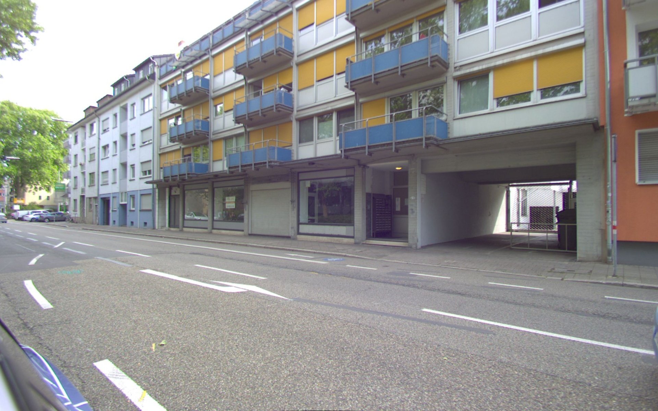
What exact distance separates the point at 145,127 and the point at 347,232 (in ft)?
76.9

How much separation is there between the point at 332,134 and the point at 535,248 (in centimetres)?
932

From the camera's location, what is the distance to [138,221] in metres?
30.3

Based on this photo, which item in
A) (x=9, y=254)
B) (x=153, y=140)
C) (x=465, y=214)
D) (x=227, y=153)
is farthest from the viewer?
(x=153, y=140)

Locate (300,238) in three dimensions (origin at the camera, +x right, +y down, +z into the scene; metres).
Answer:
(-1.20, 1.68, 17.08)

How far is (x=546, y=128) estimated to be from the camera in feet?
30.9

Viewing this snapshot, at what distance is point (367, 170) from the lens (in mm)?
14866

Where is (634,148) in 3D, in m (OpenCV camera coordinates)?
(7.97, -1.39, 8.76)

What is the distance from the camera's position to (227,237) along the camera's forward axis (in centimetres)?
2038

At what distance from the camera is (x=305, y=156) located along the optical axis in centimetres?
1697

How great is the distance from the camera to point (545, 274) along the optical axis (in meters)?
8.33

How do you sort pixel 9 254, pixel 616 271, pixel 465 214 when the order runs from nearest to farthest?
pixel 616 271, pixel 9 254, pixel 465 214

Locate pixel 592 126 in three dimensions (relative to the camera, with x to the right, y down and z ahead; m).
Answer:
(7.04, -1.97, 8.96)

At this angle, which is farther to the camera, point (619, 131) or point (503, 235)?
point (503, 235)

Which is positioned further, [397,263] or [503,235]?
[503,235]

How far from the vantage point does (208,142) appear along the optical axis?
897 inches

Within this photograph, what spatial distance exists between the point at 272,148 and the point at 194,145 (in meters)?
10.1

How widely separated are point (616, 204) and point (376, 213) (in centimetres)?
814

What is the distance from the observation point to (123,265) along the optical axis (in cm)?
939

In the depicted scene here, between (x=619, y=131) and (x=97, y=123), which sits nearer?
(x=619, y=131)

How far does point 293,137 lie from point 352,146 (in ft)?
16.5

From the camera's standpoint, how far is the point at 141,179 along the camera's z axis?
98.7 ft

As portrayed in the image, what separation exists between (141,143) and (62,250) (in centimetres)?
1926
